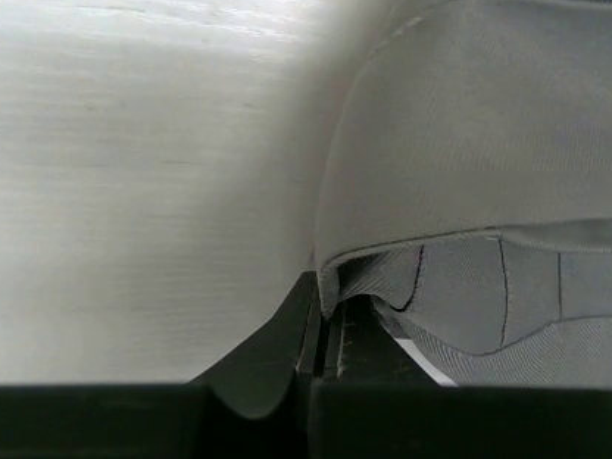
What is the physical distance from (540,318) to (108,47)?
6.24 inches

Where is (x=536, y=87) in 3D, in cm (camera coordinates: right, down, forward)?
(6.2, -3.8, 14.9)

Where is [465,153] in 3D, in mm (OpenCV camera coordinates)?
(41, -20, 147)

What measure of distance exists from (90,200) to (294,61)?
0.225ft

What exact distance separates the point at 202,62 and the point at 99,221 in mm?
54

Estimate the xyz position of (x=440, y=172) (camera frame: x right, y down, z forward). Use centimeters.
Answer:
(3.4, -1.4, 14.5)

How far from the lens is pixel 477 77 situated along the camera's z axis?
0.477 ft

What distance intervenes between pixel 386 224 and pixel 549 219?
0.182 feet

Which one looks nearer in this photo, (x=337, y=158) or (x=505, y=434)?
(x=505, y=434)

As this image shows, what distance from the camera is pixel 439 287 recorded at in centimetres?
18.1

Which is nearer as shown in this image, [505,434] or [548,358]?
[505,434]

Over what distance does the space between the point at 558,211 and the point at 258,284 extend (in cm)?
9.5

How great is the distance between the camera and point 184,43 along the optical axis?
0.491ft

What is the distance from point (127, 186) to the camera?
0.541ft

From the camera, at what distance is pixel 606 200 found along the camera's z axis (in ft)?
0.534

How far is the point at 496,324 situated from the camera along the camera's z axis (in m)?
0.192

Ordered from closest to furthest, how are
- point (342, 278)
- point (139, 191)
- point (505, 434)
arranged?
point (505, 434) < point (342, 278) < point (139, 191)

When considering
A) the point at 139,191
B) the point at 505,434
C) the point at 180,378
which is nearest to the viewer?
the point at 505,434

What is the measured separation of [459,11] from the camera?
0.468 feet

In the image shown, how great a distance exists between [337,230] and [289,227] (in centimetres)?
4.2

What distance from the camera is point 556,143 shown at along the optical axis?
0.154 m

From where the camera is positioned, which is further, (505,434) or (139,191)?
(139,191)

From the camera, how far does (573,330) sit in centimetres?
20.0
